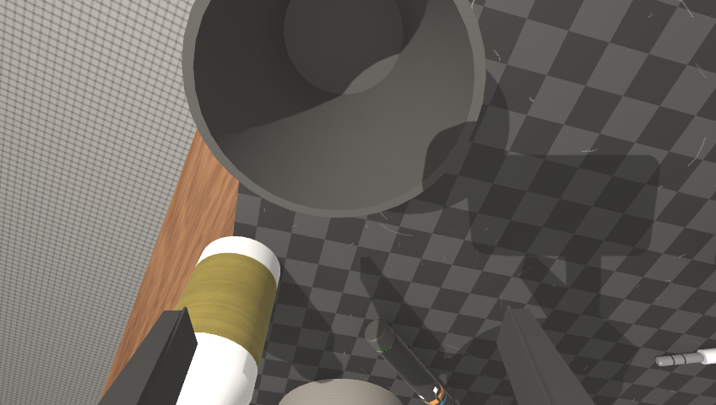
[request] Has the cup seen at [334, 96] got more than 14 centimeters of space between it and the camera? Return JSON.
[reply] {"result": true}
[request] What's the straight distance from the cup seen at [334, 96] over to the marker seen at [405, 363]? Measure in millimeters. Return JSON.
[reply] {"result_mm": 188}
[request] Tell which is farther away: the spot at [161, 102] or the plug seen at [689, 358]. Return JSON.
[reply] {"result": "spot at [161, 102]"}
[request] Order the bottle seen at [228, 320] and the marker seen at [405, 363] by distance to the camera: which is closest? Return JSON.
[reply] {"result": "bottle"}
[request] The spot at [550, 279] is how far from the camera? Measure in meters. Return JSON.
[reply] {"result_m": 0.263}
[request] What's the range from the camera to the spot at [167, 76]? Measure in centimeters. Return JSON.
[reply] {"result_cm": 112.1}
